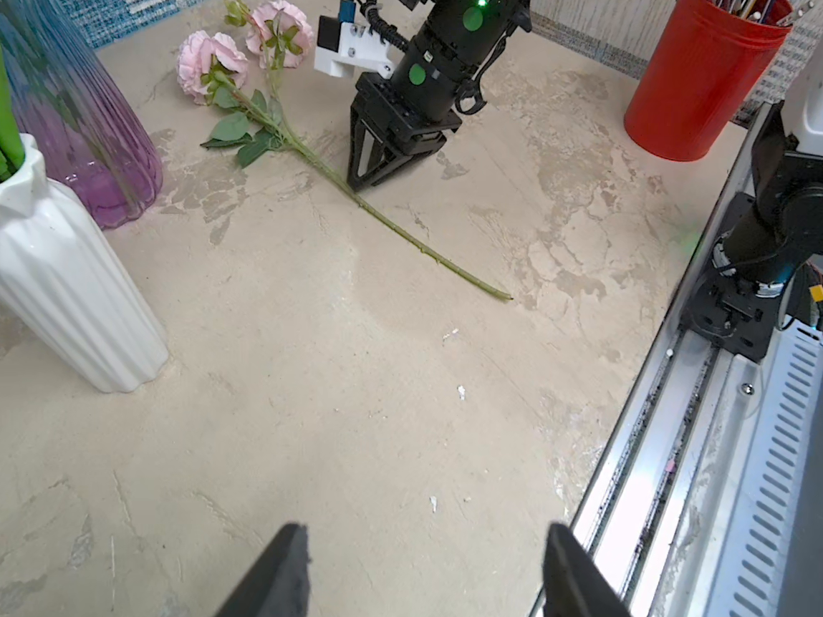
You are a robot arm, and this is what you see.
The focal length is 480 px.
(1) Quick one: fingertip distance to the white vase? Roughly is fine.
Solution: Roughly 26 cm
